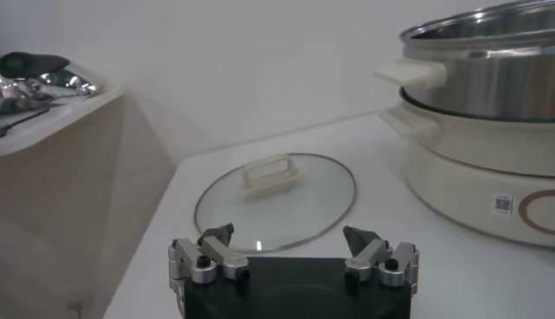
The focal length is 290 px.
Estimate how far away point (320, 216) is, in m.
0.421
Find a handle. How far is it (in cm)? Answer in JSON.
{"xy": [409, 72], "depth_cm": 29.6}
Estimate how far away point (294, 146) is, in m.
0.657
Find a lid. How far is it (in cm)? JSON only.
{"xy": [284, 196], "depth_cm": 48.4}
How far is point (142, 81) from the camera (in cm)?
65.2
